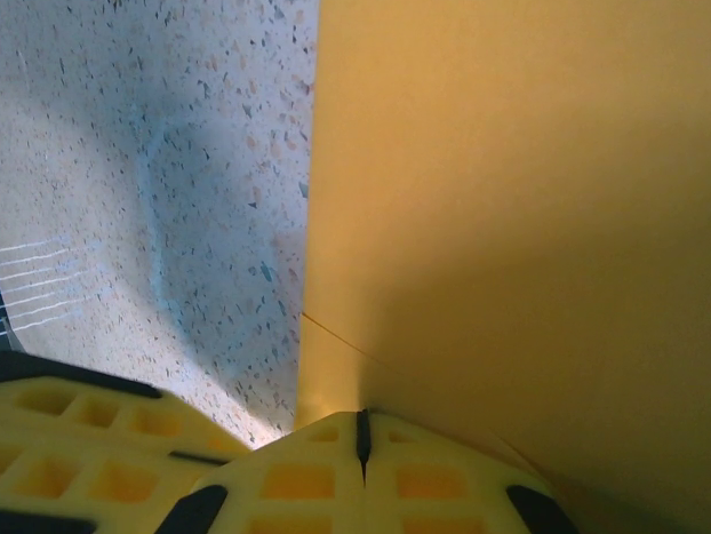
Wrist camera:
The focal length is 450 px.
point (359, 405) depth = 94 millimetres
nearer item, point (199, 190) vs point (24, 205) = Point (199, 190)
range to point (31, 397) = 95 millimetres
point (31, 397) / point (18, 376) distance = 7 millimetres
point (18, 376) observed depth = 99 millimetres
